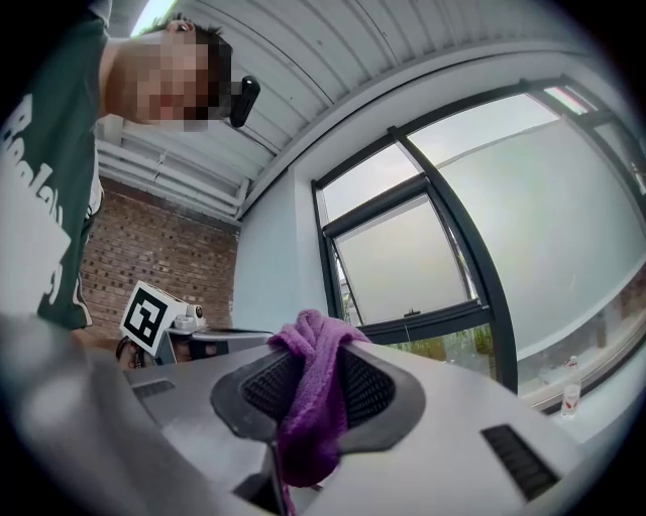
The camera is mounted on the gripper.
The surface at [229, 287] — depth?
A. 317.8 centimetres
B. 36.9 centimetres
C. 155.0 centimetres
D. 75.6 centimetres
C
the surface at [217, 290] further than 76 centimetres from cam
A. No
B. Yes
B
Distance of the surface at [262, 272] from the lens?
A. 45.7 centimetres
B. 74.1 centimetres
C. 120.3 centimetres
C
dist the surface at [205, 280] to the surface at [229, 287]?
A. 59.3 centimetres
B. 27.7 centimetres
B
